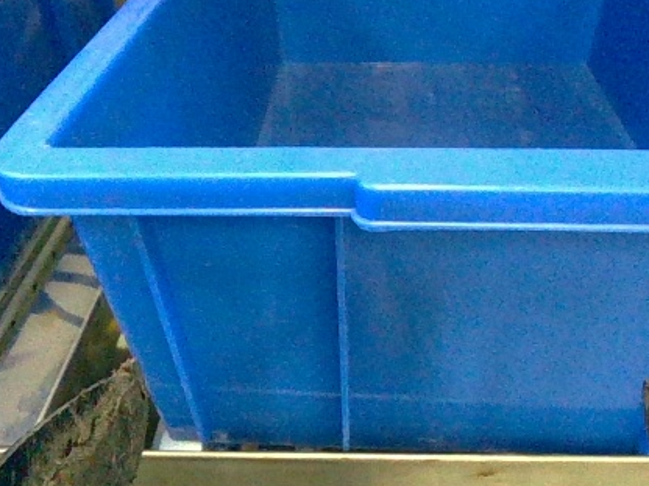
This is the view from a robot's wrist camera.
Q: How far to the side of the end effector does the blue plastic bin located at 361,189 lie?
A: left 0.4 cm
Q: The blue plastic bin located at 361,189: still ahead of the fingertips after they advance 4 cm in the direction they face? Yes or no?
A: yes
